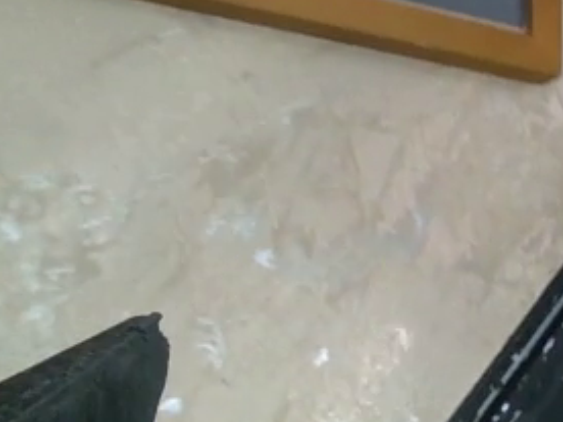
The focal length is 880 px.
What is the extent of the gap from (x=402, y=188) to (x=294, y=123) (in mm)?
64

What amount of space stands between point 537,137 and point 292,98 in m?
0.142

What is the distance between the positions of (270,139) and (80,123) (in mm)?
83

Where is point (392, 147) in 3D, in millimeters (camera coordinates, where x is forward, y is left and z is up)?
(447, -58, 32)

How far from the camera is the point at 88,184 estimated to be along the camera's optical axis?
401 mm

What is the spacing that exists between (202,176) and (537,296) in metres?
0.187

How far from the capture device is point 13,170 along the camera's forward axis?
0.394 m

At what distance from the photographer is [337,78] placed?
1.452 ft

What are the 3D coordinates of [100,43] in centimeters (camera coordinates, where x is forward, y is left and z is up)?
(41.1, 7.6, 7.4)

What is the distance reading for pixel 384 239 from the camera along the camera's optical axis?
438mm

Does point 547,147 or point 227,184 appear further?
point 547,147

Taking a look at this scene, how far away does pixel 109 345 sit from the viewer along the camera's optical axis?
0.443 feet

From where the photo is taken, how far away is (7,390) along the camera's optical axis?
11.6cm

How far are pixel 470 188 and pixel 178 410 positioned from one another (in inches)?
7.17

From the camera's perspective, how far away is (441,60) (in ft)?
1.497

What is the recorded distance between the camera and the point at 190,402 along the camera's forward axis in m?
0.400

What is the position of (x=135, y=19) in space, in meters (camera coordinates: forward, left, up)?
(0.416, 0.063, 0.086)

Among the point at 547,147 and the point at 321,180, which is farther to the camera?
the point at 547,147

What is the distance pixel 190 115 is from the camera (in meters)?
0.419

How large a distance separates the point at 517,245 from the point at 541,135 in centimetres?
6.6
